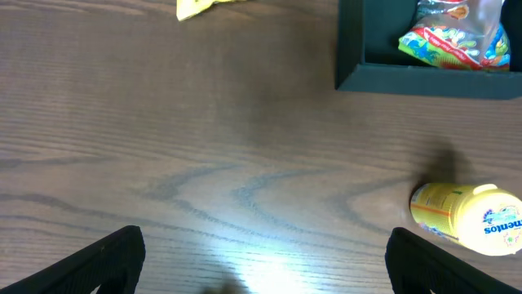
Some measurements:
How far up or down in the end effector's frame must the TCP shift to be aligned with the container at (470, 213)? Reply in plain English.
In gripper coordinates, the vertical correction needed to align with the container at (470, 213) is 70 mm down.
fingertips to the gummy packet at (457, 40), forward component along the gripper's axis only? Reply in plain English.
Along the tool axis, the gummy packet at (457, 40) sits beyond the tool tip by 217 mm.
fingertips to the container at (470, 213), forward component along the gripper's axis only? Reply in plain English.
Along the tool axis, the container at (470, 213) sits beyond the tool tip by 98 mm.
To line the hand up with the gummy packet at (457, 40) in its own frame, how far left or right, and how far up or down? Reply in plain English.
The in-plane displacement from the gripper axis to the gummy packet at (457, 40) amounts to 199 mm right and 52 mm up.
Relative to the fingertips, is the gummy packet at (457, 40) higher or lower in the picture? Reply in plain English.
In the picture, the gummy packet at (457, 40) appears higher than the fingertips.
